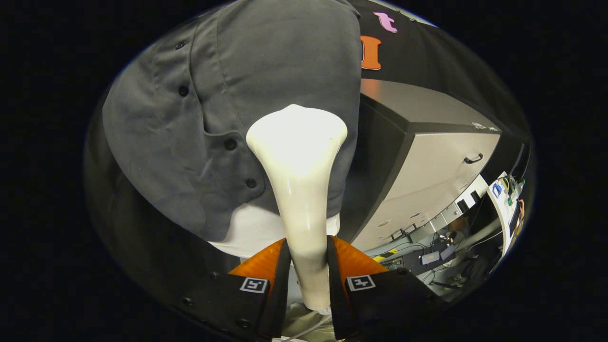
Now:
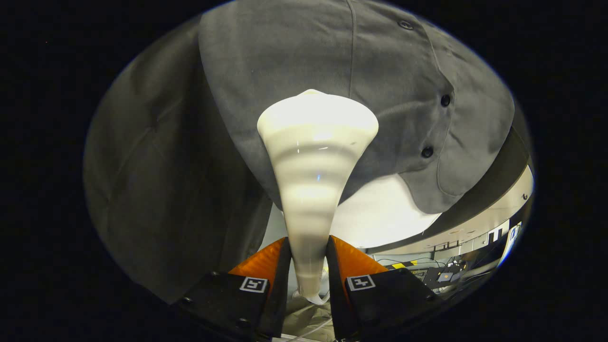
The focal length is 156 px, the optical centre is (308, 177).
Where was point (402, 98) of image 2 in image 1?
[202, 162]
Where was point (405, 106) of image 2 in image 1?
[206, 166]
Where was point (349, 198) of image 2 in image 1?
[231, 225]
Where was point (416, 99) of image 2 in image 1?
[208, 158]
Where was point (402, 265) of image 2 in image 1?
[381, 257]
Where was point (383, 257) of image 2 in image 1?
hidden
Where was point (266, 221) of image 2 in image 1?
hidden
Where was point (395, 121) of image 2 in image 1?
[208, 176]
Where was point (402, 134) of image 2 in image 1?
[217, 181]
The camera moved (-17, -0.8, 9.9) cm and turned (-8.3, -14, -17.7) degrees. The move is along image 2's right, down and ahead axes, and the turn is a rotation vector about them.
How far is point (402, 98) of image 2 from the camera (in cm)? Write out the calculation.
In image 1: (202, 162)
Lens distortion: too large to triangulate
Depth ≈ 10.4 cm
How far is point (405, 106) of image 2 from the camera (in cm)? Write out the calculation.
In image 1: (206, 166)
Lens distortion: too large to triangulate
Depth ≈ 10.8 cm
